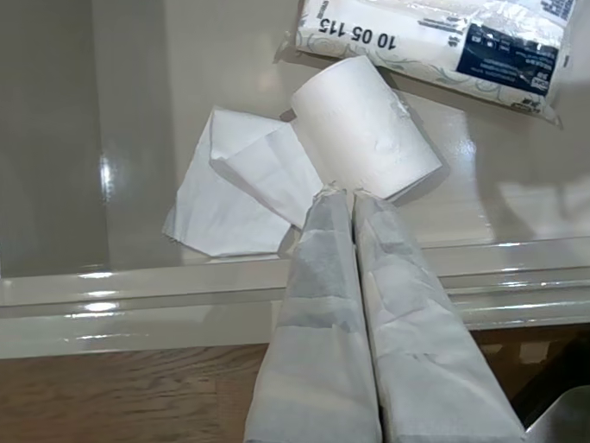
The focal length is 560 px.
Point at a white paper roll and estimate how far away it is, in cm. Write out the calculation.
Pixel: (356, 124)
Edges: (317, 74), (405, 188)
Apparent size = sqrt((405 - 317)**2 + (188 - 74)**2) = 144 px
Actual size ~ 10.1 cm
Distance from the camera = focal length * actual size / apparent size = 560 * 10.1 / 144 = 39.3 cm
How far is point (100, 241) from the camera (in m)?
0.438
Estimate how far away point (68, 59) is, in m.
0.403
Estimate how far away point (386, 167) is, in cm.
39.0
